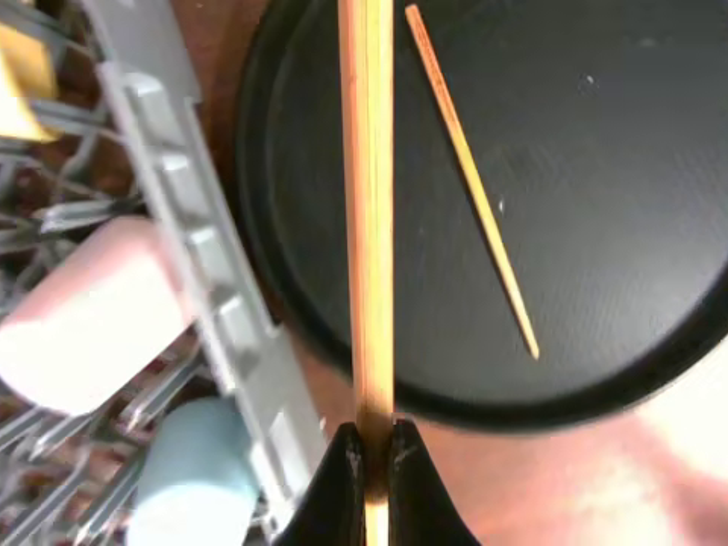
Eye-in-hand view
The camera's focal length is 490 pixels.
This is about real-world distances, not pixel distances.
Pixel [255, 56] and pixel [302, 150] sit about 60 mm from each other.
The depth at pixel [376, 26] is 63 mm.
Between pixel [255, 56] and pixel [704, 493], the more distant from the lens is pixel [704, 493].
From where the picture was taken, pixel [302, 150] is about 314 mm away.
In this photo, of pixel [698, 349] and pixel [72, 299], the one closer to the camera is pixel [72, 299].
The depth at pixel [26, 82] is 238 mm.
